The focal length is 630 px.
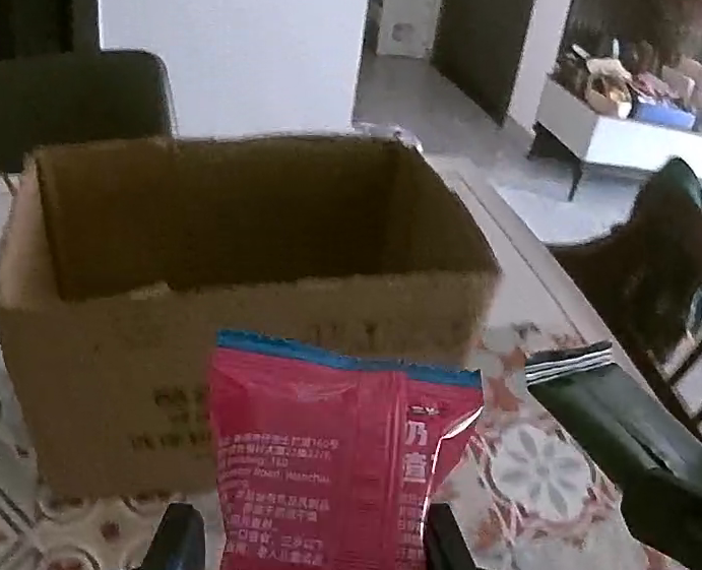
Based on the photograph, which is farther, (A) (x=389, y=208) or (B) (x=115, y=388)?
(A) (x=389, y=208)

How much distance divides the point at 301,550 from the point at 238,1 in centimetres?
135.8

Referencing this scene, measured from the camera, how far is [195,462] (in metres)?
0.317

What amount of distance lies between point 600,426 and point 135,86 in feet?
2.046

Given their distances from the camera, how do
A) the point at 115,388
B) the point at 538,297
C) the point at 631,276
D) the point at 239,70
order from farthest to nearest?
the point at 239,70, the point at 631,276, the point at 538,297, the point at 115,388

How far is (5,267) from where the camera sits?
246 millimetres

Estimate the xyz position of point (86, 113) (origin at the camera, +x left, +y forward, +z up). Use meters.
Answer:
(0.283, 0.624, 0.195)

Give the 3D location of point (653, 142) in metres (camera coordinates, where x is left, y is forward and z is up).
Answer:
(-1.195, 2.232, 0.588)

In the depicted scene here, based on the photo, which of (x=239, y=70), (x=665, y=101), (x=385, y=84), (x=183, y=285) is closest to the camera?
(x=183, y=285)

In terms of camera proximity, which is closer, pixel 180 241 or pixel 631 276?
pixel 180 241

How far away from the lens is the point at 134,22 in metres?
1.208

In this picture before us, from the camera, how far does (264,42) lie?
1.336 metres

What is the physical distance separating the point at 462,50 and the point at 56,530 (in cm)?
330.0

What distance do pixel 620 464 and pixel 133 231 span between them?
319mm

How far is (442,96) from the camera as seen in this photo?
3105 millimetres

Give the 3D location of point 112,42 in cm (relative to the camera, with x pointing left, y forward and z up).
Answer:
(50.3, 121.8, 54.1)

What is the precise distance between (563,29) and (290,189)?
92.64 inches

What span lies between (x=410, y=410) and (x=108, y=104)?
0.625 metres

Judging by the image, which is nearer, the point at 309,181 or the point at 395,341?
the point at 395,341

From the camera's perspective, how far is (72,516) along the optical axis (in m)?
0.310

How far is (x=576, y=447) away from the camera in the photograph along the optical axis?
406 millimetres

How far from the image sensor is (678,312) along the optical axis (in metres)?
0.672

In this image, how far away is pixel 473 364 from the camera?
17.97 inches
